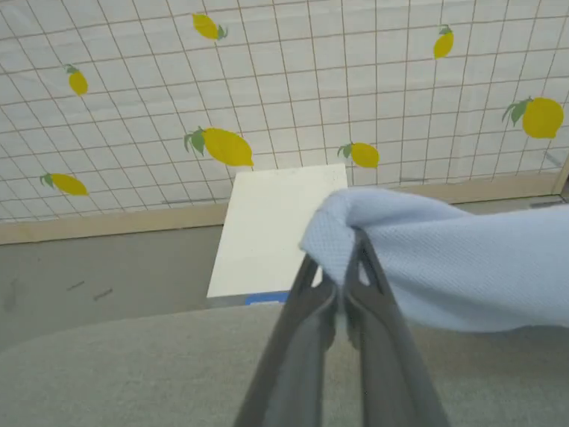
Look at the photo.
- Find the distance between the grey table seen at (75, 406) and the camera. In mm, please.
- That's 239 mm.
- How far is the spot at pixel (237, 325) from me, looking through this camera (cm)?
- It's 26.7 cm away.
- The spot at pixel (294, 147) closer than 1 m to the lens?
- yes
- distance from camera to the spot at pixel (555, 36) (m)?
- Depth: 0.527 m.
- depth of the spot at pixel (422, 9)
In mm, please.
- Its depth is about 519 mm.
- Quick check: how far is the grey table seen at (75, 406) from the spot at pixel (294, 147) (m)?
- Best guess: 0.547 m.
